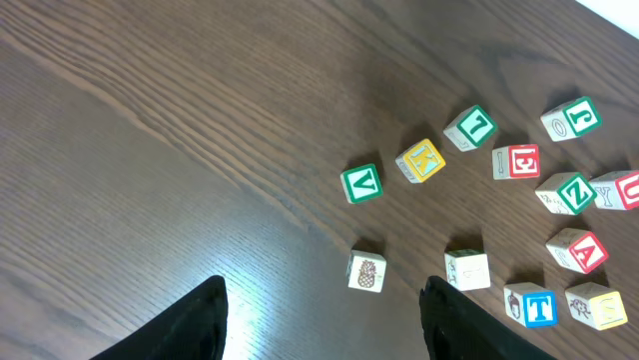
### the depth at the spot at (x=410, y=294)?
32.3 cm.

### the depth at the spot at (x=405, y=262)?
32.4 cm.

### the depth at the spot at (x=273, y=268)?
32.0 cm.

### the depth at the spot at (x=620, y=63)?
33.6 cm.

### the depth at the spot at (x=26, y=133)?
32.0 cm.

